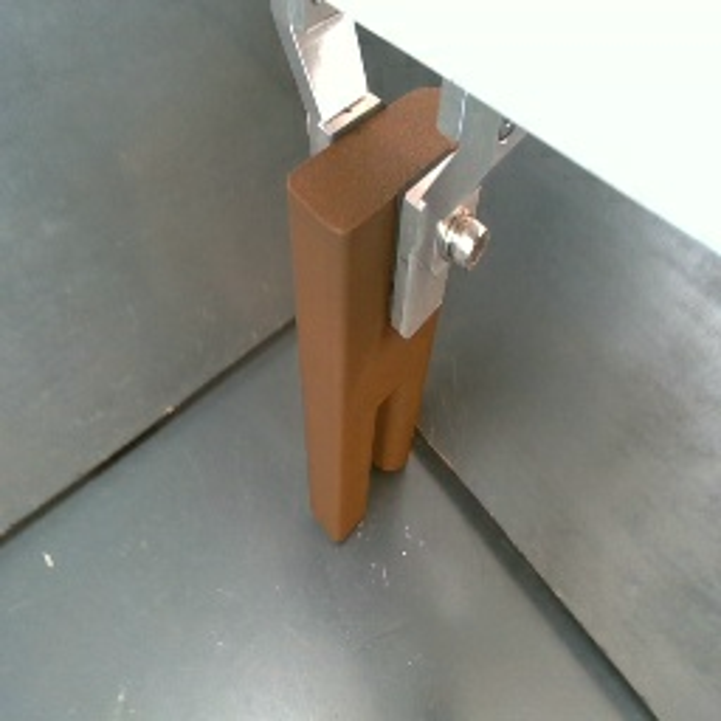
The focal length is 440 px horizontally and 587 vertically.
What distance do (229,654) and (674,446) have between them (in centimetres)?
20.9

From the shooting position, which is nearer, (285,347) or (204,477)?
(204,477)

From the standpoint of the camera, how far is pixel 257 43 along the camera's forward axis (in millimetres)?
272

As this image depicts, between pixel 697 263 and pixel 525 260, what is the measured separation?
71 mm

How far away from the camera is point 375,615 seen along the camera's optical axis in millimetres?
212

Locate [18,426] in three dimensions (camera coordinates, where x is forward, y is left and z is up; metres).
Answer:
(0.223, 0.170, -0.024)

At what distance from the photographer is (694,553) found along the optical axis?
180 mm

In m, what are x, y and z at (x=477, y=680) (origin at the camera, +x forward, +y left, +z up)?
(0.199, -0.057, -0.108)

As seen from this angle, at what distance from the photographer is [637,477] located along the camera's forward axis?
19.2 cm

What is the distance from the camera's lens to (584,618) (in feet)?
0.65

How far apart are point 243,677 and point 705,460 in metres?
0.21

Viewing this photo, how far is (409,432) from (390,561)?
51mm

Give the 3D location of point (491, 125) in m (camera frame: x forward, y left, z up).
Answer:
(0.099, -0.032, 0.040)

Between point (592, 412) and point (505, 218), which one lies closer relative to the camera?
point (592, 412)

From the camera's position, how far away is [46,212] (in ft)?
0.74

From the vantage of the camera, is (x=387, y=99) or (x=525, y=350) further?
(x=387, y=99)

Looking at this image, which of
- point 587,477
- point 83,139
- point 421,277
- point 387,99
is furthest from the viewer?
point 387,99

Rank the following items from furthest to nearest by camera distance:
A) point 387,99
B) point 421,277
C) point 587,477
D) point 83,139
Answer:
point 387,99 > point 83,139 > point 587,477 > point 421,277

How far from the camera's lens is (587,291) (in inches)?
8.21

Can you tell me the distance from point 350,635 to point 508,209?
180mm

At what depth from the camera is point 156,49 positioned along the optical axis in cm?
24.5

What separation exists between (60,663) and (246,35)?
27.3 centimetres

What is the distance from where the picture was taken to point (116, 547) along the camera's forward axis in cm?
22.7
